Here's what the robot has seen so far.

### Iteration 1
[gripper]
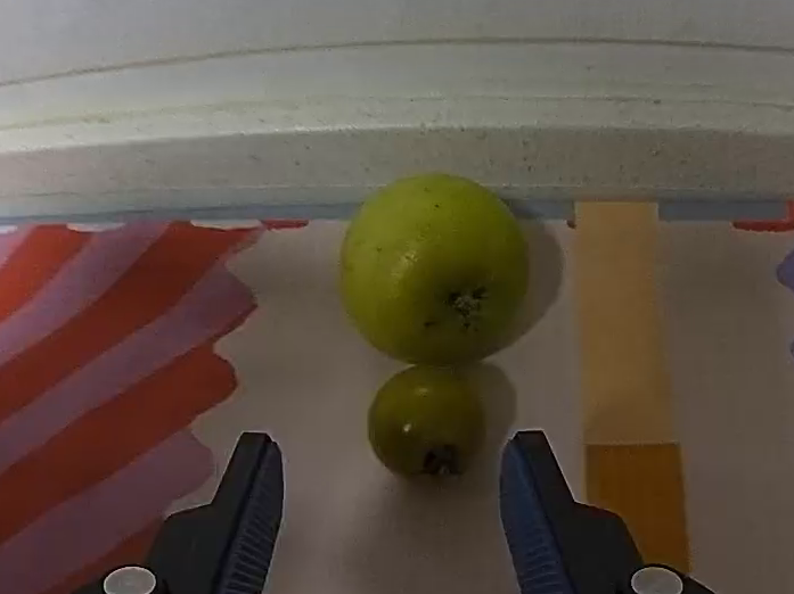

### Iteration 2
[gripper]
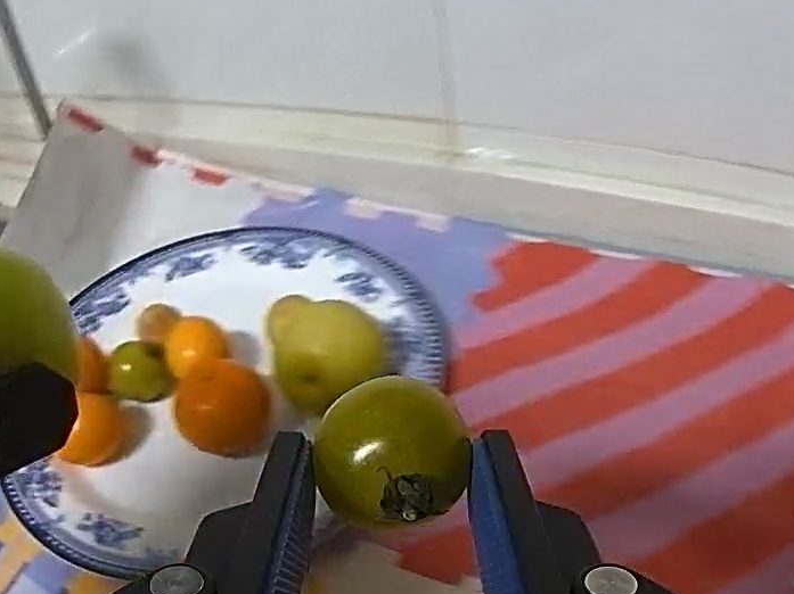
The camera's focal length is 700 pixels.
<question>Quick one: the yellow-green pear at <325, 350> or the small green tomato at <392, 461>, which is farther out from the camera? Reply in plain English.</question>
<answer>It would be the yellow-green pear.</answer>
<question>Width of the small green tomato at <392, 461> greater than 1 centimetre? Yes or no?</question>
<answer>yes</answer>
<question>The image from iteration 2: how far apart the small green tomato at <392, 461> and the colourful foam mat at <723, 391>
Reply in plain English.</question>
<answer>I'd say 22.2 centimetres.</answer>
